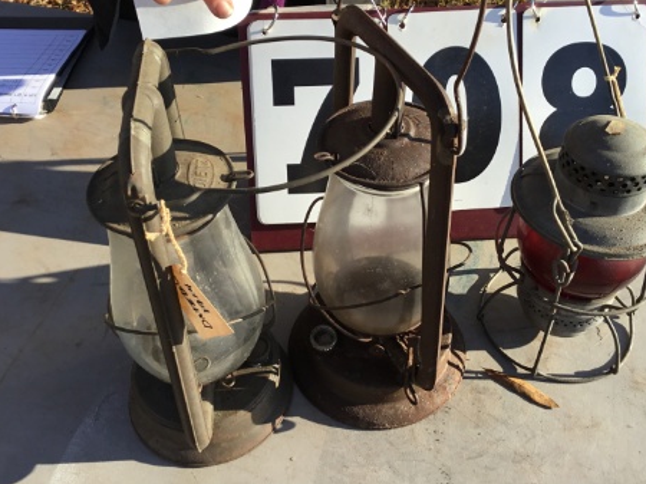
approx. length of the red glass globe seen at (x=586, y=270) = 9.9 centimetres
